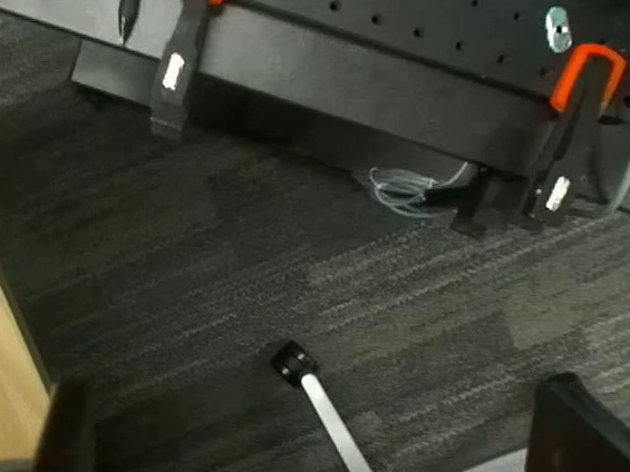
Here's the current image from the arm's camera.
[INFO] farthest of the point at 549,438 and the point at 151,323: point at 151,323
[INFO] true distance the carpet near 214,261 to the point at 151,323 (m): 0.15
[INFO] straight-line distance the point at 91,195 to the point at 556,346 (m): 0.79
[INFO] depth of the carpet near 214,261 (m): 1.32
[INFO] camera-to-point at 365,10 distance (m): 0.50
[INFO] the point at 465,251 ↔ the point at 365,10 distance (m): 0.91
